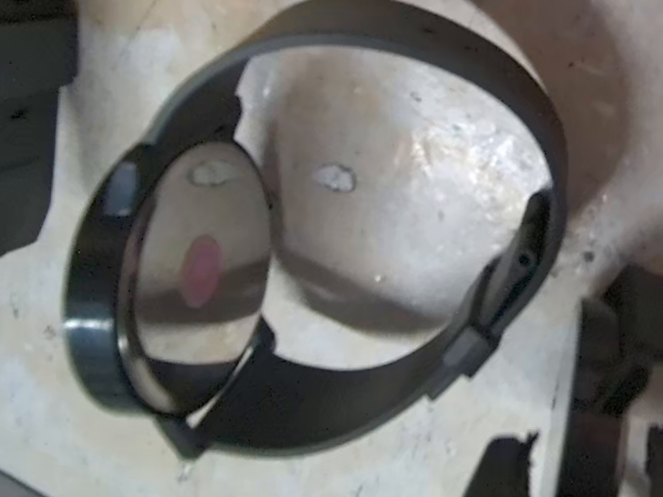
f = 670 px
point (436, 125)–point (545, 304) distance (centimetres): 3.6
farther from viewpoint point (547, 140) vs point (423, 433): point (423, 433)
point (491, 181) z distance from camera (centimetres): 11.5
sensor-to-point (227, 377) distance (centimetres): 13.1
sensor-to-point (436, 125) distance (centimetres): 11.7
